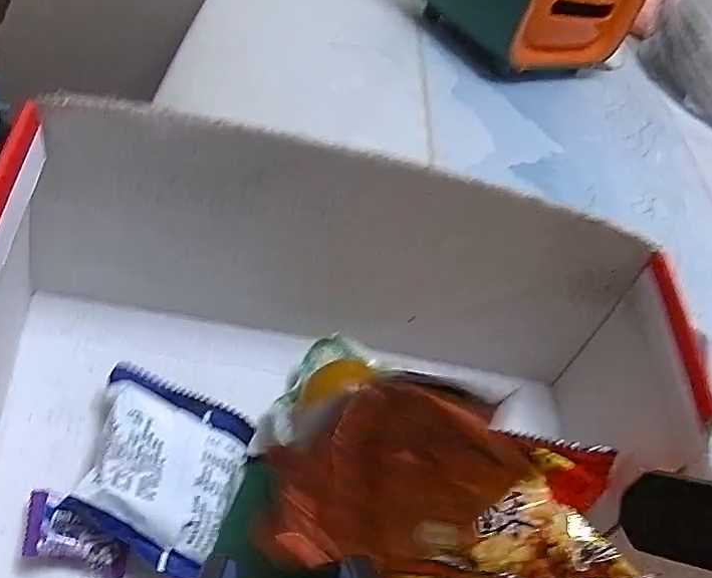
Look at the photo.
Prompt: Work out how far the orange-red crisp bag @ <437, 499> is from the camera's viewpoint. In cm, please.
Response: around 24.0 cm

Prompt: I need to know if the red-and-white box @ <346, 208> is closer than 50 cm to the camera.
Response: yes

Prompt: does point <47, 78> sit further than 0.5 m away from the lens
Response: yes

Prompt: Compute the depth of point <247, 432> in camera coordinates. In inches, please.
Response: around 11.5 in

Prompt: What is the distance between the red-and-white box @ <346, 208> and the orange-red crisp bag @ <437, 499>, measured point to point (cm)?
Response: around 12.7 cm

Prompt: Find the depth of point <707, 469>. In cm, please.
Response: around 25.9 cm

